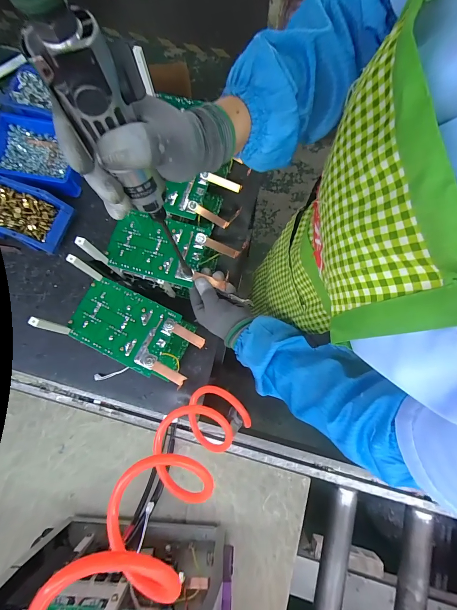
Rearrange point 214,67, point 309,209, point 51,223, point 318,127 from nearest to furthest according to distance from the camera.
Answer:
1. point 318,127
2. point 309,209
3. point 51,223
4. point 214,67

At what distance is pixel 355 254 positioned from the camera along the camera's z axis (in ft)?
0.67

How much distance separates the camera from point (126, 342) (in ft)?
1.57

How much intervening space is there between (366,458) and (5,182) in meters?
0.80

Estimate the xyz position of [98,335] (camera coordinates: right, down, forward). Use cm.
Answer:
(-21.4, 5.0, 48.3)

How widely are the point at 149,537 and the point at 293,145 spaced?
640mm

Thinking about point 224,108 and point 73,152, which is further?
point 224,108

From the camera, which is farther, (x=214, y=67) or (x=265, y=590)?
(x=214, y=67)

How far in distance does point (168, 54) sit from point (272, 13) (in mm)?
901

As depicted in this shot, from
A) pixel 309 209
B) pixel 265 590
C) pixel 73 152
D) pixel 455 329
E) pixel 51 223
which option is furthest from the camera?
pixel 51 223

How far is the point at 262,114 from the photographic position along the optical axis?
0.26 meters

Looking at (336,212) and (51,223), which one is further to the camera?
(51,223)

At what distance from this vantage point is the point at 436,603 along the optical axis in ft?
2.27

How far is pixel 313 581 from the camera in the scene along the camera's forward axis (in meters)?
0.71

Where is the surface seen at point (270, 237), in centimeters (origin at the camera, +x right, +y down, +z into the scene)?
(20.3, -32.6, 142.1)

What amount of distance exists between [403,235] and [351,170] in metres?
0.07

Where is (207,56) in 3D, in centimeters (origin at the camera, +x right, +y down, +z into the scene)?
(-11.2, -132.7, 156.7)

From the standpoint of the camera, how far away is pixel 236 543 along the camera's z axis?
53.2 cm

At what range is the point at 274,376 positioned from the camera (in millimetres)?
394

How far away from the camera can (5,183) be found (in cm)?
61.1

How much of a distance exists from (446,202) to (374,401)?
0.20 meters

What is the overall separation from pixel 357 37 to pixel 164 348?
436 millimetres

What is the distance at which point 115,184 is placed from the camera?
226 mm
